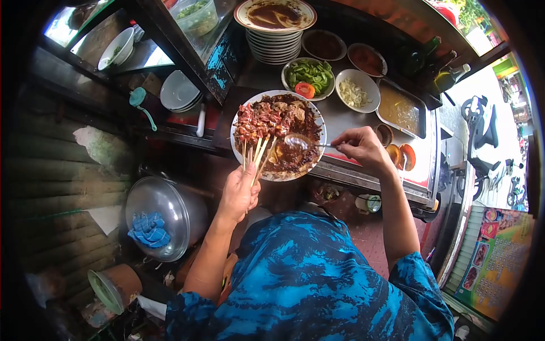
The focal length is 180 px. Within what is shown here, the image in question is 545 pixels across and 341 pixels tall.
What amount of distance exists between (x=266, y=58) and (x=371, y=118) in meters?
0.39

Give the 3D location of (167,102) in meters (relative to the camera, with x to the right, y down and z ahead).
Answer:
(-0.327, -0.222, 0.434)

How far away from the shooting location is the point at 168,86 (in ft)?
1.47

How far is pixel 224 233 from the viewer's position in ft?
1.03

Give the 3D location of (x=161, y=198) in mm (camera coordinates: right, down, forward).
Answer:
(-424, 92, 562)

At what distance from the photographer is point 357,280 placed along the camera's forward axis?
0.19 metres

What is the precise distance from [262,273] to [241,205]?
0.426 ft

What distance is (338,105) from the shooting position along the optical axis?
52.8cm

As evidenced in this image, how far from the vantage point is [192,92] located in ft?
1.61

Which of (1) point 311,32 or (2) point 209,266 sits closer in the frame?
(2) point 209,266

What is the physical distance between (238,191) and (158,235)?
418mm

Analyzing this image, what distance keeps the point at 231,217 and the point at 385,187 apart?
31.2cm

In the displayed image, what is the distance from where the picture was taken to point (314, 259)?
259 mm

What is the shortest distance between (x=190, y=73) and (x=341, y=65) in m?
0.44

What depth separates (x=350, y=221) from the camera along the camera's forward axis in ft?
4.24

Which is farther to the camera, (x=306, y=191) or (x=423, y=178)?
(x=306, y=191)

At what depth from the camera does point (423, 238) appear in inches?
48.89

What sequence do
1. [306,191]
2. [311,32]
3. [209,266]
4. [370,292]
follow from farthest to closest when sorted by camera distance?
[306,191] → [311,32] → [209,266] → [370,292]

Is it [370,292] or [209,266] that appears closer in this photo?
[370,292]

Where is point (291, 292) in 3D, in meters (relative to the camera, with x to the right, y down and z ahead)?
(0.024, 0.159, 0.196)

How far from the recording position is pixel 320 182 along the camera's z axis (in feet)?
3.65

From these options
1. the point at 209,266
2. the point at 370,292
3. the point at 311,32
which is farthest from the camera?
the point at 311,32

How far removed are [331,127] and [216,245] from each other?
476 millimetres
